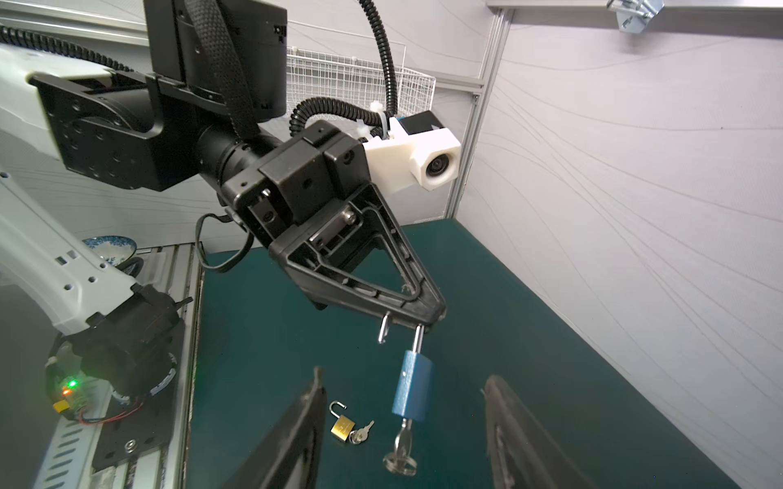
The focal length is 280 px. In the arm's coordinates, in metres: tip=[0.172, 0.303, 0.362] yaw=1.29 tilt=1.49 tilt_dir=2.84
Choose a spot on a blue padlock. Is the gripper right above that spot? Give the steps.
Blue padlock: pixel (412, 392)
Going straight down, the gripper lands: below the image
Offset right in the image ≈ 0.008 m
Offset up in the image ≈ 0.013 m
Image right, in the arm's axes = (cos(yaw), sin(yaw)) = (cos(1.29), sin(1.29)) = (0.277, 0.961)
Image up, in the arm's axes = (-sin(yaw), cos(yaw)) = (-0.961, 0.277)
Move = offset right × image right + offset up × image up = 0.008 × (0.277, 0.961) + 0.013 × (-0.961, 0.277) = (-0.010, 0.011) m
Target = tip + move = (0.172, 0.303) + (-0.010, 0.011) = (0.162, 0.314) m
Distance to move = √((-0.010)² + 0.011²) = 0.015 m
Lined up (within 0.02 m)? 0.015 < 0.02, so yes
